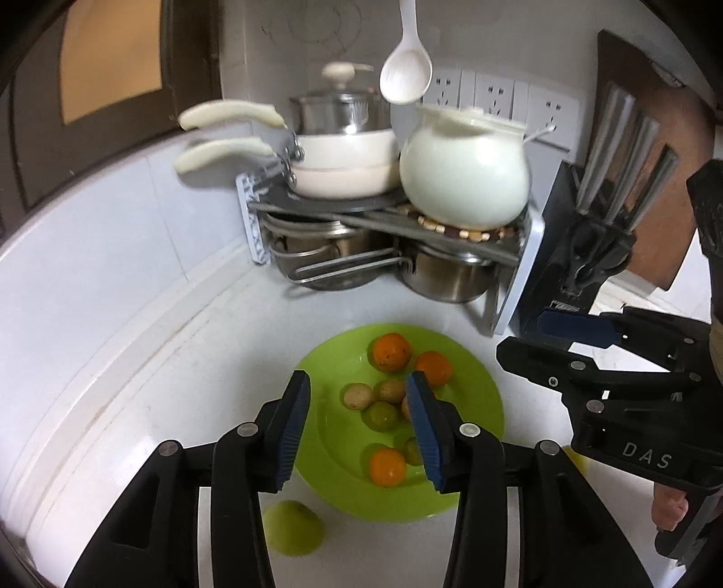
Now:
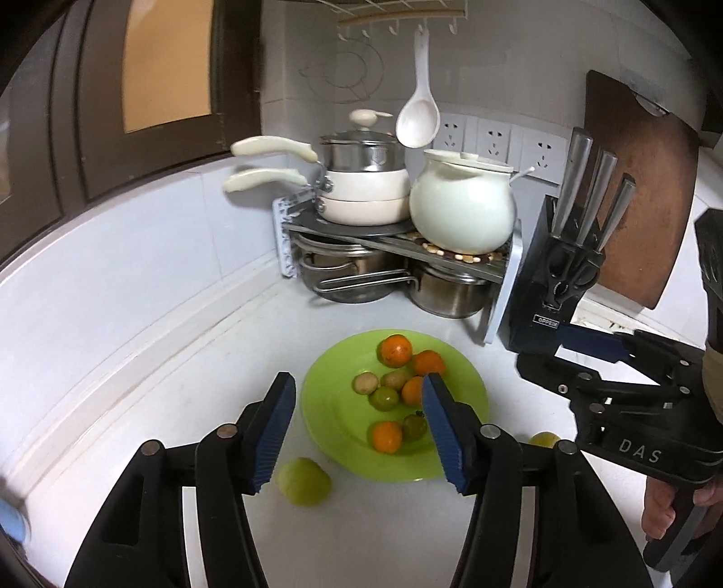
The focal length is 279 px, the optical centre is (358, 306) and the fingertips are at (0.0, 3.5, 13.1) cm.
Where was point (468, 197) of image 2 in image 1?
[474, 160]
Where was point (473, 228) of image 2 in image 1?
[481, 198]
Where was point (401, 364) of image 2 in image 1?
[399, 370]
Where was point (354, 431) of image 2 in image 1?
[346, 460]
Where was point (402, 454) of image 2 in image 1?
[406, 485]
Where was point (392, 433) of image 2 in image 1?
[392, 462]
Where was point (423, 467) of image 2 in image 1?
[430, 500]
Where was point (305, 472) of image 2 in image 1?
[293, 518]
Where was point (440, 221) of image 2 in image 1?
[439, 190]
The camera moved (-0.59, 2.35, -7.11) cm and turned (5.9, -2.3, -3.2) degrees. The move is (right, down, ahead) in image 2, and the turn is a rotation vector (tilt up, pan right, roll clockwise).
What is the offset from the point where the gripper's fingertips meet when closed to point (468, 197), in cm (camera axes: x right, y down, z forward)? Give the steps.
In image 1: (474, 160)
Lens distortion: too large to triangulate
Estimated depth ≈ 29.3 cm
Right of the camera ≈ 13.0 cm
Down from the camera ≈ -12.9 cm
Offset = (right, down, depth) − fingertips = (13.0, -12.9, 29.3) − (0.0, 3.5, 13.1) = (13.0, -16.4, 16.2) cm
Would the fingertips close on that exact spot? no
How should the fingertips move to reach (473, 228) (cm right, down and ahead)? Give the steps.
In image 1: (481, 198)
Lens distortion: too large to triangulate
Estimated depth ≈ 31.2 cm
Right of the camera ≈ 14.2 cm
Down from the camera ≈ -9.7 cm
Offset = (right, down, depth) − fingertips = (14.2, -9.7, 31.2) − (0.0, 3.5, 13.1) = (14.2, -13.2, 18.1) cm
Would the fingertips close on that exact spot? no
